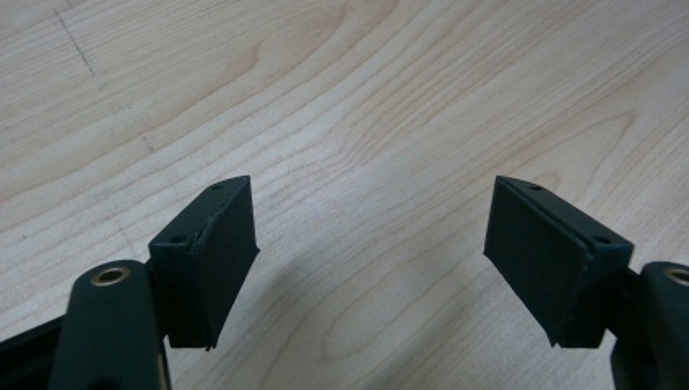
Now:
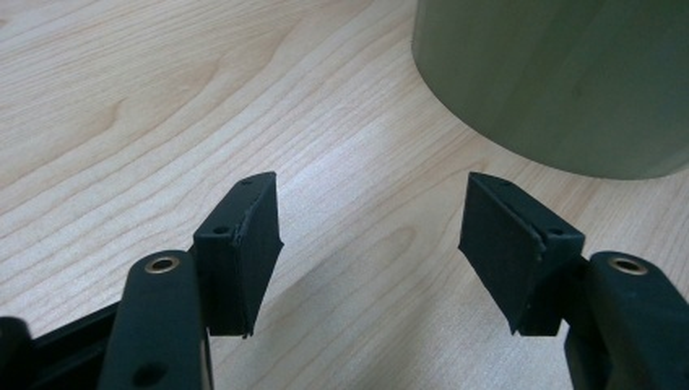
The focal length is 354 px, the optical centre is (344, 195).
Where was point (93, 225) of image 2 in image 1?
[250, 153]
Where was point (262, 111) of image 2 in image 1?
[393, 55]
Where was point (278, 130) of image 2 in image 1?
[411, 74]
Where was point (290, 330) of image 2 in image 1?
[440, 260]
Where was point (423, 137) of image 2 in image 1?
[562, 85]
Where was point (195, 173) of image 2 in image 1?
[336, 111]
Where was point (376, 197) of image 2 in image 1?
[516, 143]
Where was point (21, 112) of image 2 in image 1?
[177, 53]
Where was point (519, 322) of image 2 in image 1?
on the gripper
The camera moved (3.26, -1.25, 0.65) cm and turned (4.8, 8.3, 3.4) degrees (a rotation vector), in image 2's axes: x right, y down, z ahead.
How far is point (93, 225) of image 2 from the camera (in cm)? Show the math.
In image 1: (250, 153)
Lens distortion: small
Corrected for the turn = (250, 153) rotated by (-4.8, -8.3, -3.4) degrees = (192, 189)
Disparity in x = 192 − 93 = 99 px
Pixels from centre = 192 − 344 = -152 px
Depth = (focal length × move right − pixels from centre × move ahead) ÷ disparity = (354 × 3.26 − (-152) × 0.65) ÷ 99 = (1154.04 − (-98.8)) ÷ 99 = 1252.84 ÷ 99 = 12.7 cm
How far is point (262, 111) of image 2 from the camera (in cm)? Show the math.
In image 1: (393, 55)
Lens distortion: small
Corrected for the turn = (393, 55) rotated by (-4.8, -8.3, -3.4) degrees = (334, 88)
Disparity in x = 334 − 262 = 72 px
Pixels from centre = 334 − 344 = -10 px
Depth = (focal length × move right − pixels from centre × move ahead) ÷ disparity = (354 × 3.26 − (-10) × 0.65) ÷ 72 = (1154.04 − (-6.5)) ÷ 72 = 1160.54 ÷ 72 = 16.1 cm
